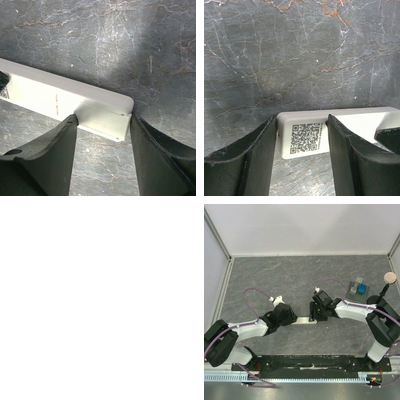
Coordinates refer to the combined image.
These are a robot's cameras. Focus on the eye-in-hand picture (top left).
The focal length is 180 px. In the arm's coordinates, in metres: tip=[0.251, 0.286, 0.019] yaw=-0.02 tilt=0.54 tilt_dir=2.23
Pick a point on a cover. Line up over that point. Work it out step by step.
Cover: at (105, 113)
Spot straight below the gripper: (103, 116)
Error right in the picture: about 0.005 m
Error up in the picture: about 0.009 m
Picture right, in the arm's axes = (cos(yaw), sin(yaw)) = (cos(-0.02), sin(-0.02)) = (1.000, -0.020)
Picture up, in the arm's axes = (-sin(yaw), cos(yaw)) = (0.020, 1.000)
Move = error right * picture right + error up * picture up = 0.005 * (1.000, -0.020) + 0.009 * (0.020, 1.000) = (0.005, 0.009) m
Target = tip + move = (0.251, 0.286) + (0.005, 0.009) = (0.256, 0.295) m
Length of the move = sqrt(0.005^2 + 0.009^2) = 0.010 m
Lined up before the move (within 0.02 m)? 0.010 < 0.02, so yes
